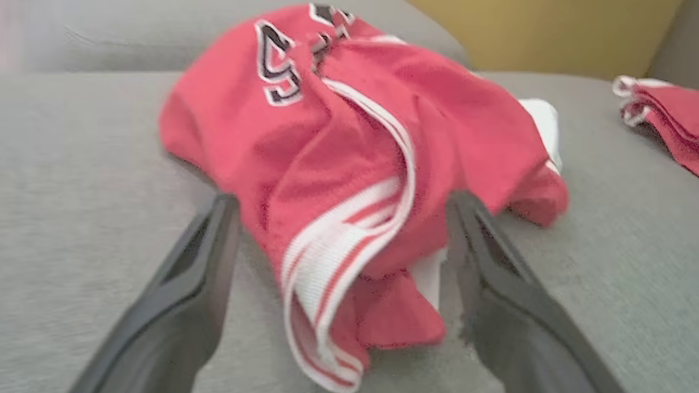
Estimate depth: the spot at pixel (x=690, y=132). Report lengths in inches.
16.6 in
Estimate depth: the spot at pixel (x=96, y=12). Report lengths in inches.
21.7 in
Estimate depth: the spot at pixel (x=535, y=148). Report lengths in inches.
9.9 in
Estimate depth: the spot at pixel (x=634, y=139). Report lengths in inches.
18.1 in
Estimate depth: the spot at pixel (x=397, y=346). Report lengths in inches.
8.2 in
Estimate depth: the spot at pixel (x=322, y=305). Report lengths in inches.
6.6 in
